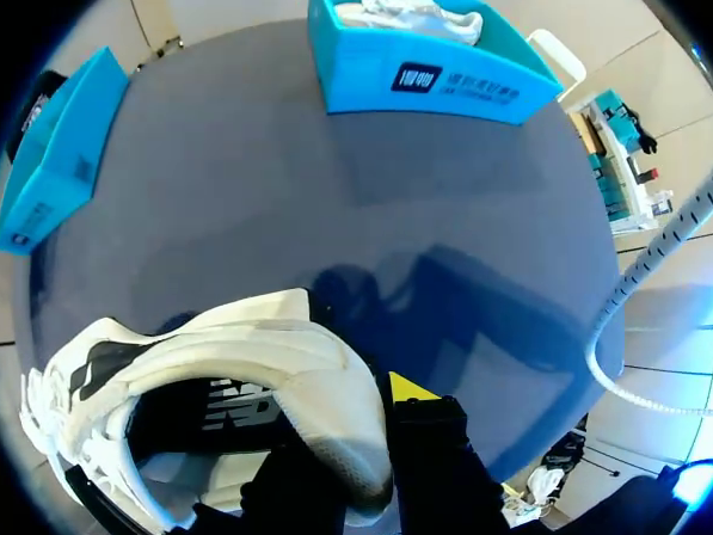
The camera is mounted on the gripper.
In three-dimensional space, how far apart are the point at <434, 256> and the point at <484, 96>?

10.4 in.

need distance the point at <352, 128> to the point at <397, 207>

4.9 in.

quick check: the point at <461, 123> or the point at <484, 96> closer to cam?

The point at <484, 96>.

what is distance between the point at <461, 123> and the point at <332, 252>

11.6 in.

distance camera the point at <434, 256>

11.5 in.

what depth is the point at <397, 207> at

11.5 in.

